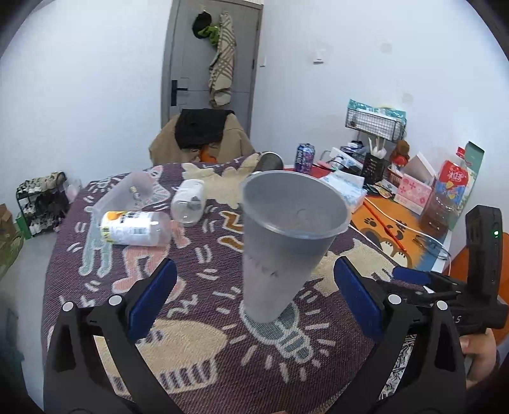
I'd like to know the width of the white bottle near <189, 203>. I need it in inches. A rough figure will do. 3 inches.
Pick the farther one: the patterned woven tablecloth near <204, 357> or the frosted grey plastic cup. The patterned woven tablecloth.
What's the spatial distance between the patterned woven tablecloth and the frosted grey plastic cup near <286, 248>? I need it in inches. A rough figure will do. 7 inches.
What's the range from the camera to the labelled bottle near <134, 227>? I need it in inches. A rough figure will do. 11 inches.
